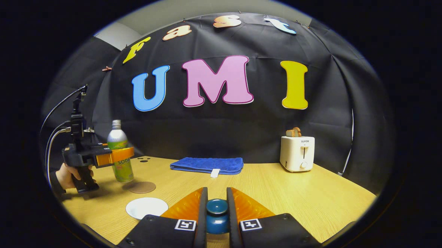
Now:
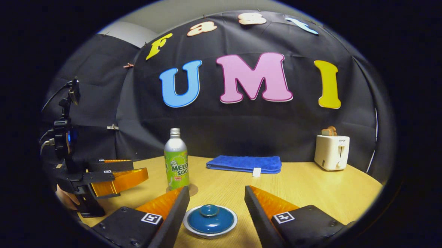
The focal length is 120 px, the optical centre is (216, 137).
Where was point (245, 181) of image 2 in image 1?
[201, 181]
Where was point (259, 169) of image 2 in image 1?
[218, 169]
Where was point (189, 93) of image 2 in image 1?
[156, 97]
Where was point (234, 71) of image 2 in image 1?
[198, 75]
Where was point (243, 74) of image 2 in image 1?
[206, 79]
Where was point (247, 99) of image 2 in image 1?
[208, 102]
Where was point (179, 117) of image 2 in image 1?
[147, 120]
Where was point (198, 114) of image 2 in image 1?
[163, 117]
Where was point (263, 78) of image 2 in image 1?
[225, 81]
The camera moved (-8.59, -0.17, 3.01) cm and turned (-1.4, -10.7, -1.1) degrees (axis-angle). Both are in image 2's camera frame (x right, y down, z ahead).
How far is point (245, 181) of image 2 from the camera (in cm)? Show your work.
In image 1: (201, 181)
Lens distortion: too large to triangulate
Depth by eye: about 40.1 cm
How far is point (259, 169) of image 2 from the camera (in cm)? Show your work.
In image 1: (218, 169)
Lens distortion: too large to triangulate
Depth by eye: about 48.3 cm
